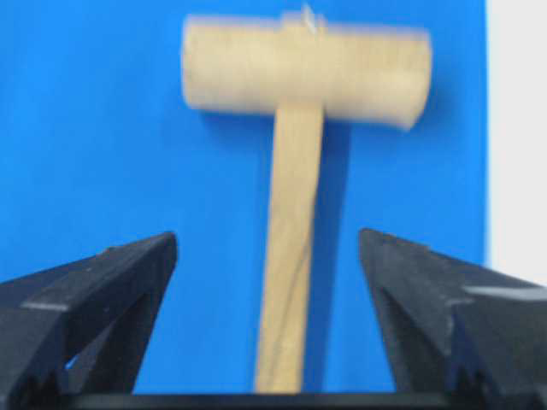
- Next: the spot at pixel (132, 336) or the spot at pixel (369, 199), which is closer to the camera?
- The spot at pixel (132, 336).
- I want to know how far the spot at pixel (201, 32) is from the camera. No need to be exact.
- Roughly 9 inches.
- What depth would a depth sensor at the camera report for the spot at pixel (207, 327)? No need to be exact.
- Roughly 10 inches.
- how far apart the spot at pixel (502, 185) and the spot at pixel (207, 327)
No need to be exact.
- Roughly 6 inches.
